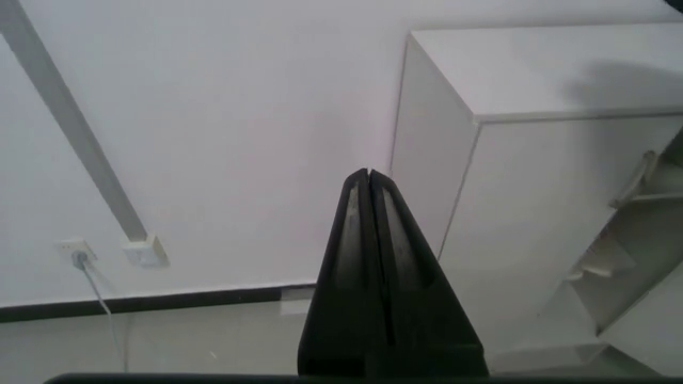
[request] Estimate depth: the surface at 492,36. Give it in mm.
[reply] 457
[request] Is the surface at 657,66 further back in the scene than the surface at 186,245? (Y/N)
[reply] N.
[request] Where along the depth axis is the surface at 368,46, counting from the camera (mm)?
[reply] 508
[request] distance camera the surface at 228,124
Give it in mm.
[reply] 569
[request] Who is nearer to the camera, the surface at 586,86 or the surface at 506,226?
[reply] surface at 586,86
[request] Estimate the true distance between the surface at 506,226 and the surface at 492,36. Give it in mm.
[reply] 251
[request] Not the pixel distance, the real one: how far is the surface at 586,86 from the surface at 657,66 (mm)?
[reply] 125
